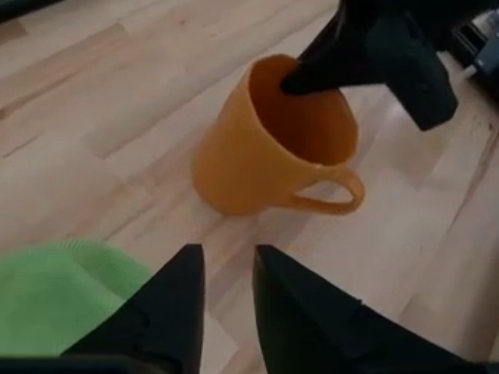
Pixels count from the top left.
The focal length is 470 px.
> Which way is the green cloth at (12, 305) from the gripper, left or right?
left
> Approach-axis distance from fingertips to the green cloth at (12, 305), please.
0.104 m
